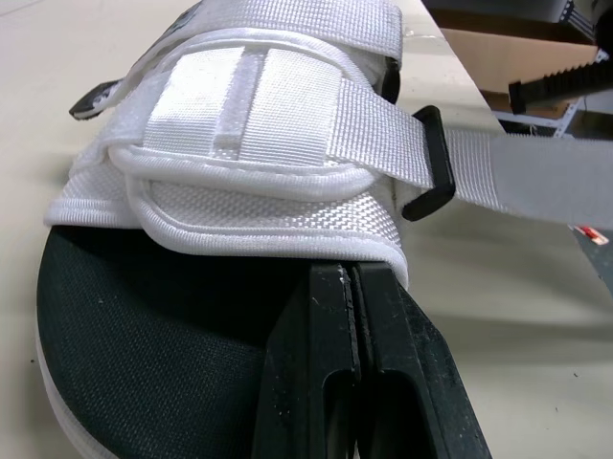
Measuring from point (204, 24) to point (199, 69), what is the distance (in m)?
0.019

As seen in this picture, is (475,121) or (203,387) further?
(475,121)

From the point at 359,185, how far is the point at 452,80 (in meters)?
0.232

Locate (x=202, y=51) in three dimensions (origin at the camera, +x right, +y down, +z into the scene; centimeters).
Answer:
(-2.7, -4.7, 9.8)

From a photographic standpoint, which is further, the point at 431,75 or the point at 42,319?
the point at 431,75

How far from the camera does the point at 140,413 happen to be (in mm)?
77

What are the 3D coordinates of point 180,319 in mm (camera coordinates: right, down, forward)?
(-30, 21, 91)

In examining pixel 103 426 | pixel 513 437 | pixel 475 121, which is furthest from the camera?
pixel 475 121

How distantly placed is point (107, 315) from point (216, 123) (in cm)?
5.3

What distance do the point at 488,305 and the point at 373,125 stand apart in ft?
0.231

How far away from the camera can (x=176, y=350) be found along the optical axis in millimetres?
87

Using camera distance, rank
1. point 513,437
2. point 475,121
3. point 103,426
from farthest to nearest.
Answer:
point 475,121 → point 513,437 → point 103,426

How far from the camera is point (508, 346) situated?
0.363 ft

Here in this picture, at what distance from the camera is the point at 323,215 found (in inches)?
3.13

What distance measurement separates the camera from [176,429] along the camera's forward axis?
0.076 m

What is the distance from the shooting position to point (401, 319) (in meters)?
0.064

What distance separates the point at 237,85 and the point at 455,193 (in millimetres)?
62

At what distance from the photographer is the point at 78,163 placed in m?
0.111

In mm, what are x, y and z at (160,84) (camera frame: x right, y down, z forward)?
(-37, -38, 97)

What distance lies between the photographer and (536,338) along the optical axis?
4.45 inches

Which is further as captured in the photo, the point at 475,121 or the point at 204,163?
the point at 475,121

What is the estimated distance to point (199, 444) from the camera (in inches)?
2.93

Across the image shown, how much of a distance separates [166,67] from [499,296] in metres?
0.123
